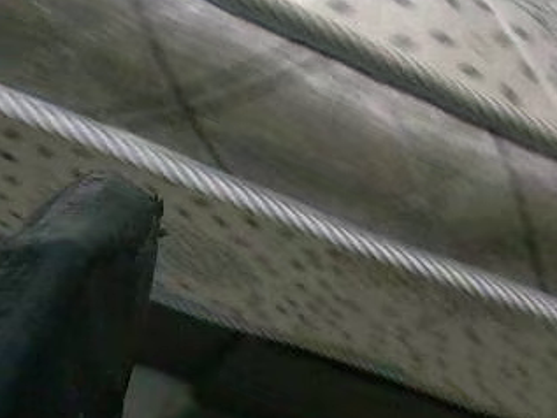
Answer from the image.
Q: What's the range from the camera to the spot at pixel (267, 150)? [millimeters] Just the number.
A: 259
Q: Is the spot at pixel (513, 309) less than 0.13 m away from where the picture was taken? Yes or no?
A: no
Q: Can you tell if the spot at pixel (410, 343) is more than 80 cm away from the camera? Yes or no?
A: no
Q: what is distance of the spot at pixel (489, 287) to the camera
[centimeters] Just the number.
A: 28.7
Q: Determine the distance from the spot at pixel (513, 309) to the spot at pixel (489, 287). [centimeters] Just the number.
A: 1.9
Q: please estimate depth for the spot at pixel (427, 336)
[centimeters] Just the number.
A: 34.5
